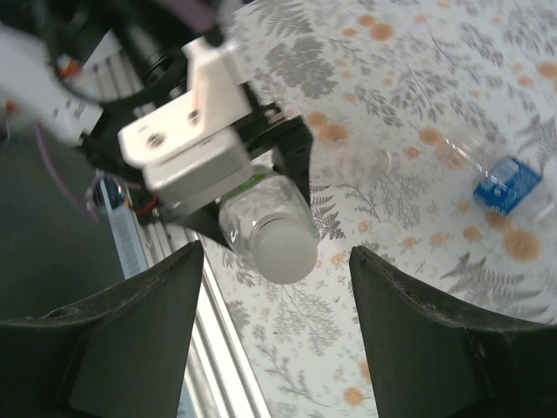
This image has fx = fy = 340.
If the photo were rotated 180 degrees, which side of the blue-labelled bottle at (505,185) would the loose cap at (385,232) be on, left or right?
Right.
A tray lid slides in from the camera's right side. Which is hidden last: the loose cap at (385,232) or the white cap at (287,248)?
The white cap.
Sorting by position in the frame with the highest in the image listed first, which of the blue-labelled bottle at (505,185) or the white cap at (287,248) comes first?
The blue-labelled bottle.
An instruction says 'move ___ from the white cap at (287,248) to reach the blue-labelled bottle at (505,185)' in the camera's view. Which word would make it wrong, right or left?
Left.
